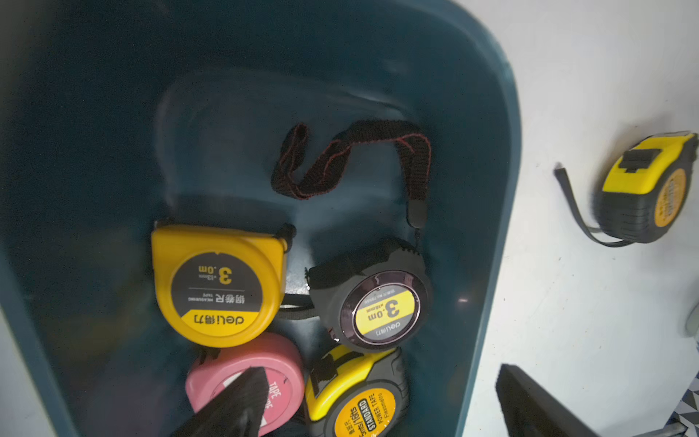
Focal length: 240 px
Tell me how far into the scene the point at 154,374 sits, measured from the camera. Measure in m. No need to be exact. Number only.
0.11
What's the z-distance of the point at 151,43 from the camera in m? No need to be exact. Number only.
0.08
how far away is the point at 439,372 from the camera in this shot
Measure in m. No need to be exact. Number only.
0.16
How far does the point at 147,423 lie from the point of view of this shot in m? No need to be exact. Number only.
0.11
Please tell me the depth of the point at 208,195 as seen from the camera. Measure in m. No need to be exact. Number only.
0.13
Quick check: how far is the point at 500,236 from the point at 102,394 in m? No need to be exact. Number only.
0.17
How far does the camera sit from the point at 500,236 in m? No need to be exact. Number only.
0.12
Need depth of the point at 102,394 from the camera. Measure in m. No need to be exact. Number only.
0.09
